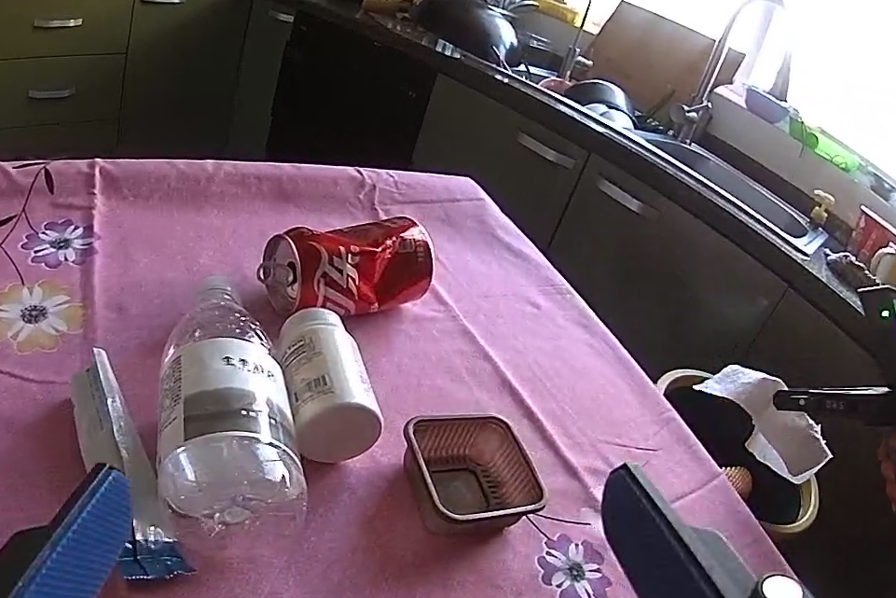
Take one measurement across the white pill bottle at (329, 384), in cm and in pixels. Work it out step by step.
True span ≈ 8.6 cm
Opposite edges: (312, 308), (347, 460)
Span in the image = sqrt((347 - 312)^2 + (460 - 308)^2) = 156 px
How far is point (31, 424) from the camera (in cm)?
25.7
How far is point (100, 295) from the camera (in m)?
0.351
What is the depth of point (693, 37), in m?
1.092
